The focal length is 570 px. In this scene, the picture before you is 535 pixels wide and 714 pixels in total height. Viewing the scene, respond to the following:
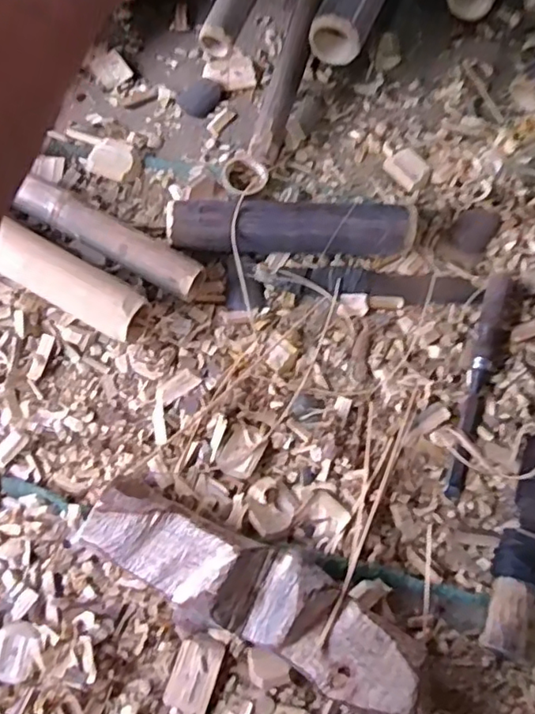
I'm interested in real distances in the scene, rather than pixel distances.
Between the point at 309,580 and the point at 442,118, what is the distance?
57.2cm

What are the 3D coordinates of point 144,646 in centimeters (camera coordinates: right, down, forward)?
(-11.3, 26.7, 54.0)

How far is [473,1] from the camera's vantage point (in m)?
0.638

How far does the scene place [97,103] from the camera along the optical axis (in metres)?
0.717

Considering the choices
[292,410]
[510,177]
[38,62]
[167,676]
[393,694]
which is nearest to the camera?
[38,62]

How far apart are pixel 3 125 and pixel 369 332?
0.442m

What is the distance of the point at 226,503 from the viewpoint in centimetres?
56.3

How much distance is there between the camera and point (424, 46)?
745mm

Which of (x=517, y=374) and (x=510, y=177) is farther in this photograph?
(x=510, y=177)

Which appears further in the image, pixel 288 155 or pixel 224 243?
pixel 288 155

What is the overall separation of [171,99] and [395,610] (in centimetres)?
64.5

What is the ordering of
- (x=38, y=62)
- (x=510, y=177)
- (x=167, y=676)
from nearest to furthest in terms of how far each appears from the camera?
(x=38, y=62) → (x=167, y=676) → (x=510, y=177)

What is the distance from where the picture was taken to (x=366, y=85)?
72.9 cm

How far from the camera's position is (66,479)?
1.925 ft

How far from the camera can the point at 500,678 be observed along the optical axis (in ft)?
1.776

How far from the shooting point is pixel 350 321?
2.072 feet

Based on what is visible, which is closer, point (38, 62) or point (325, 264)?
point (38, 62)

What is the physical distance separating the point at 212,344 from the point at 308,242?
0.152m

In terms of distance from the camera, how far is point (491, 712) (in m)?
0.533

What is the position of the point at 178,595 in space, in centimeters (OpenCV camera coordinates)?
(-8.0, 21.3, 52.2)

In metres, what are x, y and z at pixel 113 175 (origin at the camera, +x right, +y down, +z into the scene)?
(-0.184, -0.217, 0.683)

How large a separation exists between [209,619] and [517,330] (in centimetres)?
43.1

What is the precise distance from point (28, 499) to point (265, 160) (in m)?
0.451
